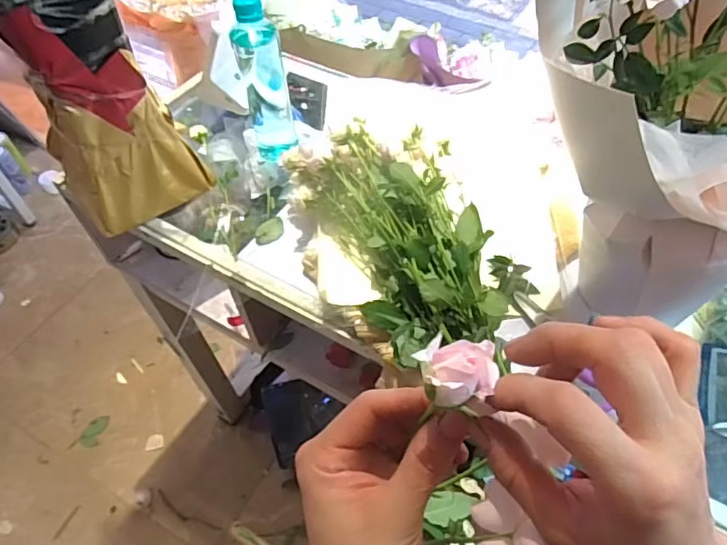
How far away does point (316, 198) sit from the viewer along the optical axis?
0.648 meters

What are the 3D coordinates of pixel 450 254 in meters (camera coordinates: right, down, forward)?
(0.090, -0.018, 0.553)

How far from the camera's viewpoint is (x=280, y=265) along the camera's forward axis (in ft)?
2.199

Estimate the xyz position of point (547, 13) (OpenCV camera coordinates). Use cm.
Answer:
(14.6, -20.4, 42.3)

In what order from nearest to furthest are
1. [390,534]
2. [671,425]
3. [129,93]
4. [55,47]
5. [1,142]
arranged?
[671,425]
[390,534]
[55,47]
[129,93]
[1,142]

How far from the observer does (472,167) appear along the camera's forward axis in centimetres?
76.8

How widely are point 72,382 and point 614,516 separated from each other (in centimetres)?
156.7

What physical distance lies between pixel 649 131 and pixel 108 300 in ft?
5.536

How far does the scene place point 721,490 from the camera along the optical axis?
485 mm

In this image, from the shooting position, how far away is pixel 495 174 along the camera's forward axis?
745 mm

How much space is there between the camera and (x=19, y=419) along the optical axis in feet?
4.666

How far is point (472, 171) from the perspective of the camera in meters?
0.764

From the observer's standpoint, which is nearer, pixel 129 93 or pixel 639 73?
pixel 639 73

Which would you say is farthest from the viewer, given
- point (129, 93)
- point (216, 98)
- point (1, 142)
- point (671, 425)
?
point (1, 142)

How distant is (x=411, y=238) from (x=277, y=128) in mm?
277

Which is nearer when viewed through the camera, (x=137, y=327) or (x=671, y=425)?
(x=671, y=425)

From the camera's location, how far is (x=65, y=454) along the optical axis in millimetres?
1362

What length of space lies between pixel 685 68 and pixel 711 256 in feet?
0.641

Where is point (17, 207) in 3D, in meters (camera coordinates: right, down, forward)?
(-1.107, -0.211, 1.842)

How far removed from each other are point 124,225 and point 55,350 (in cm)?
107.4

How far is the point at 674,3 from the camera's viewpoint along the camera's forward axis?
32.5 centimetres

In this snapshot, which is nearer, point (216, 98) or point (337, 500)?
point (337, 500)

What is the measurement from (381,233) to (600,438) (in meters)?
0.417
